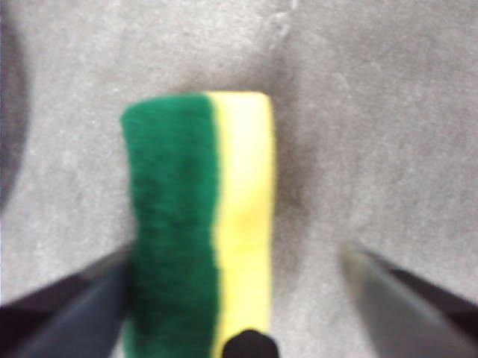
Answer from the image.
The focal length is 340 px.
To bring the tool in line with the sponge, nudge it left.
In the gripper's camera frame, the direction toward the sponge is up.
